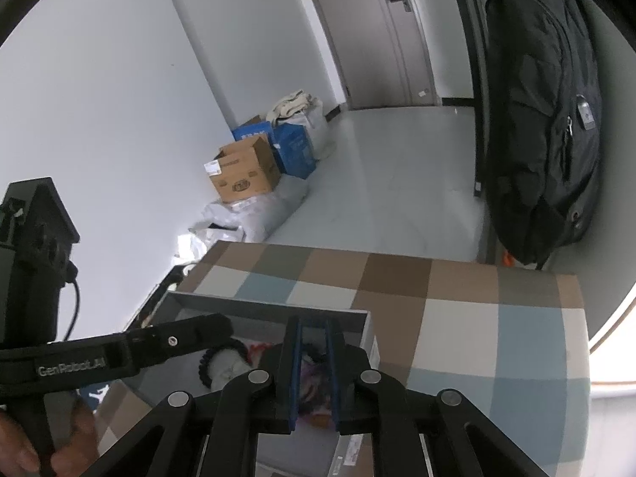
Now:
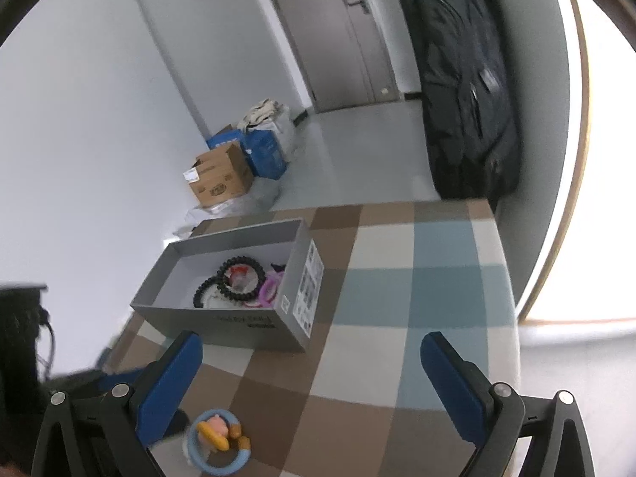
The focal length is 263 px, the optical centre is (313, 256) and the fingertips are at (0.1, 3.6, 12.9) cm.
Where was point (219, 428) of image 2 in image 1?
out of view
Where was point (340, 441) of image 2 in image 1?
out of view
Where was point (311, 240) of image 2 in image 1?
[375, 335]
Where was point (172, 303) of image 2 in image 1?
[167, 376]
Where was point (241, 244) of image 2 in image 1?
[269, 317]
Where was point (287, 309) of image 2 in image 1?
[337, 469]
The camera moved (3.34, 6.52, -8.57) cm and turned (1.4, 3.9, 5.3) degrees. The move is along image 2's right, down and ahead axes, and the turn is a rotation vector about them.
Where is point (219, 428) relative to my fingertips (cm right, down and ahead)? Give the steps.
Match in image 1: out of view, so can't triangulate
Depth by eye: about 15.4 cm
Right of the camera: about -6.9 cm
Down from the camera: about 12.6 cm
From the fingertips = (right, down, depth) - fingertips = (-6.9, 12.6, 15.4) - (0.1, 3.6, 12.9) = (-7.0, 9.0, 2.5) cm
Is that point where the fingertips would close? no
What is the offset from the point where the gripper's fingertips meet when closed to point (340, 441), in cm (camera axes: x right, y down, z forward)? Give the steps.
Match in image 1: out of view, so can't triangulate
Depth by eye: about 14.5 cm
Right of the camera: about 1.8 cm
Down from the camera: about 12.4 cm
From the fingertips = (right, down, depth) - fingertips = (1.8, 12.4, 14.5) - (0.1, 3.6, 12.9) = (1.7, 8.8, 1.6) cm
Is that point where the fingertips would close? no
